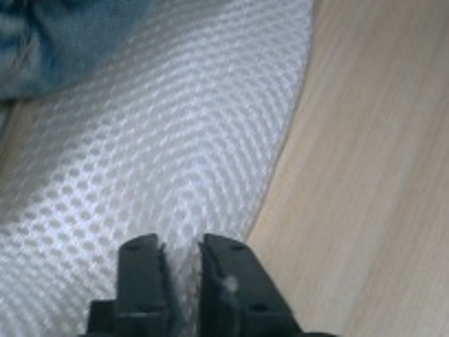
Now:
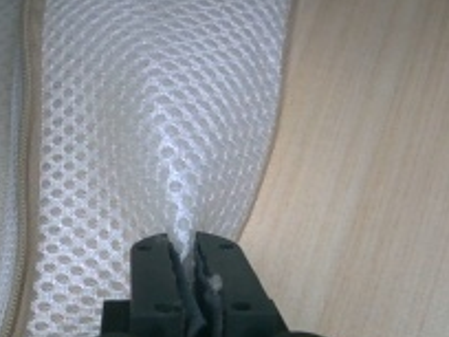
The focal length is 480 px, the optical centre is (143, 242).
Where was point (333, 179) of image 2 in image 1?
[383, 166]
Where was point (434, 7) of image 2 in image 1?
out of view
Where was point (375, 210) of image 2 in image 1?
[418, 198]
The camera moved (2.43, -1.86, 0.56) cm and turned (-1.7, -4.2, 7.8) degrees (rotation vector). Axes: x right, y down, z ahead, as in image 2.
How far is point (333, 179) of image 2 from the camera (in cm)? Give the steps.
Same point in image 1: (383, 166)
Lens distortion: small
Without the rotation = (383, 166) rotated by (1.7, 4.2, -7.8) degrees = (416, 112)
Parallax in x = 416 - 333 = 83 px
Pixels from centre = 416 - 143 = 273 px
Depth = (focal length × move right - pixels from centre × move ahead) / parallax = (480 × 2.43 - 273 × 0.56) / 83 = (1166.4 - 152.88) / 83 = 1013.52 / 83 = 12.2 cm
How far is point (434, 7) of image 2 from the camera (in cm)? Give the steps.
Same point in image 1: out of view, so can't triangulate
Depth by eye ≈ 13.5 cm
